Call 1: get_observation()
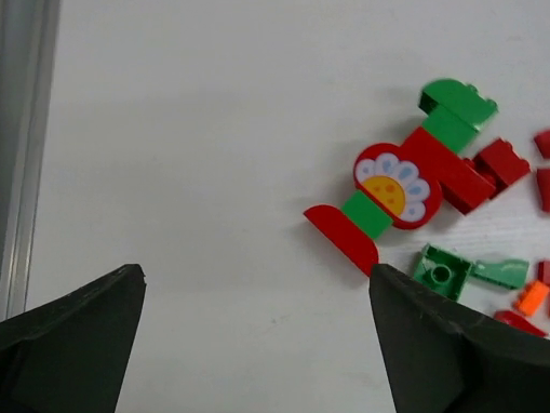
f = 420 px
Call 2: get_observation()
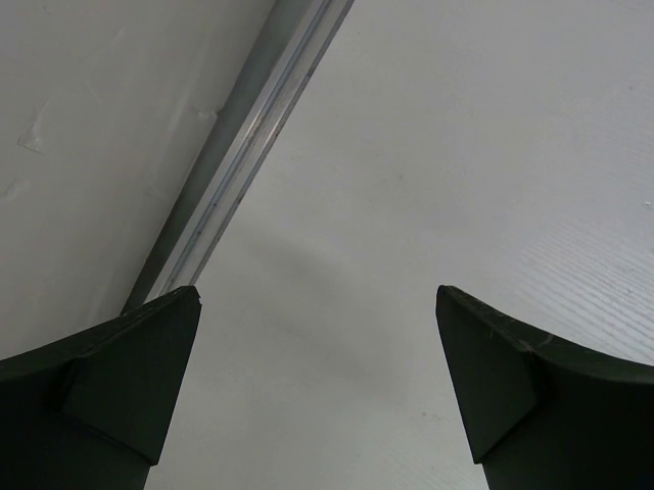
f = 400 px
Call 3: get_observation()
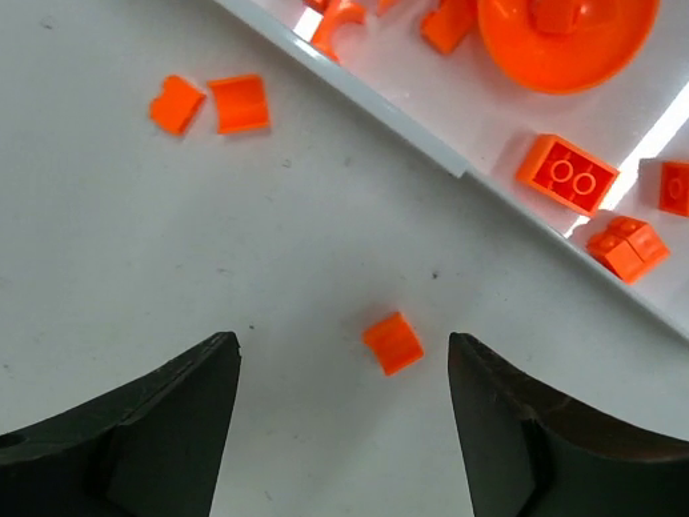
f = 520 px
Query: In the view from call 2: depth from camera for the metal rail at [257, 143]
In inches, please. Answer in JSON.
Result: {"answer_in": 13.6}
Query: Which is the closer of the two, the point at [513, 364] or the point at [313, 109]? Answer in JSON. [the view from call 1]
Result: {"answer": "point at [513, 364]"}
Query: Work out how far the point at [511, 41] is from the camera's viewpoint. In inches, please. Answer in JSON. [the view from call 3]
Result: {"answer_in": 5.6}
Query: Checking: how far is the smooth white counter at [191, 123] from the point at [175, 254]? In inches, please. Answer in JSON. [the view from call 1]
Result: {"answer_in": 4.3}
